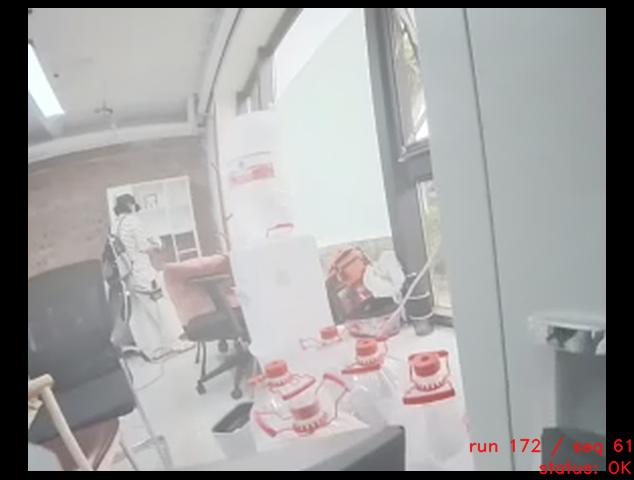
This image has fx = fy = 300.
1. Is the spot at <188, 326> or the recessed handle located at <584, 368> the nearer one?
The recessed handle located at <584, 368> is nearer the lens.
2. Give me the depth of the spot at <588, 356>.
The spot at <588, 356> sits about 0.07m away.
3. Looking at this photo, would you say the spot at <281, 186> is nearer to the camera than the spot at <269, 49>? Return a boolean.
True
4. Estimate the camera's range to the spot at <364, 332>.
Its depth is about 1.18m.
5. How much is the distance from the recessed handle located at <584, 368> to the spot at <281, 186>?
About 1.22m apart.
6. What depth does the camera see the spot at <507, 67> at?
About 0.09m from the camera.
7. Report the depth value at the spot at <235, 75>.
3.41m.
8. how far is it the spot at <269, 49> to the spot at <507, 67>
They're about 3.27m apart.
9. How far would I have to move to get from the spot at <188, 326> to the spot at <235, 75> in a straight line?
About 2.55m.
